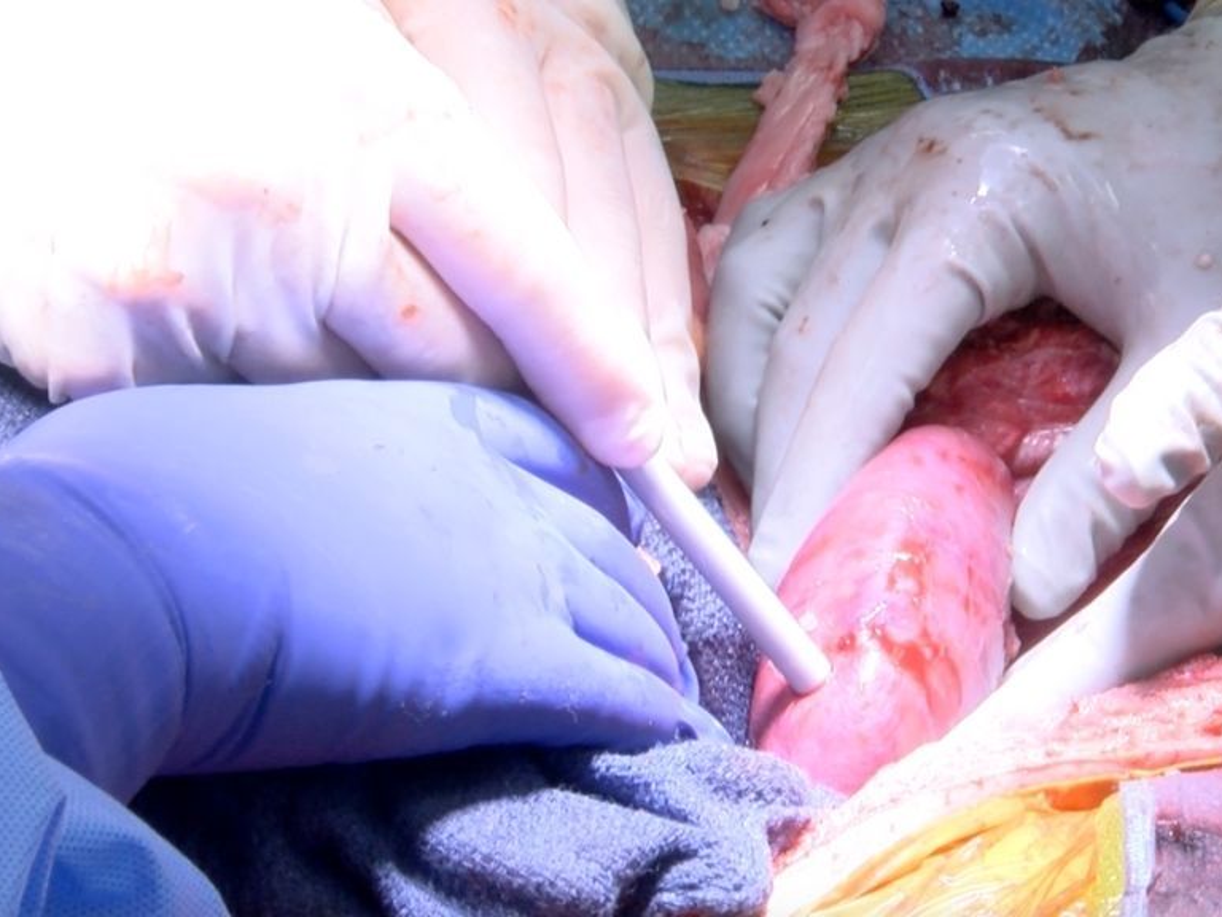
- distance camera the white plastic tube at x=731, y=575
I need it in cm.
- 50.2 cm
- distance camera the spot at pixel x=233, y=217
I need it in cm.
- 42.3 cm
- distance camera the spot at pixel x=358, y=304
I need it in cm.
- 44.5 cm
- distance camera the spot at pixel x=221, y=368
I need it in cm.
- 45.1 cm
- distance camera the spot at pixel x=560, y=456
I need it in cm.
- 47.8 cm
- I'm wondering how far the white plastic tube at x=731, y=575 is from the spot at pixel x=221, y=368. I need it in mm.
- 125 mm
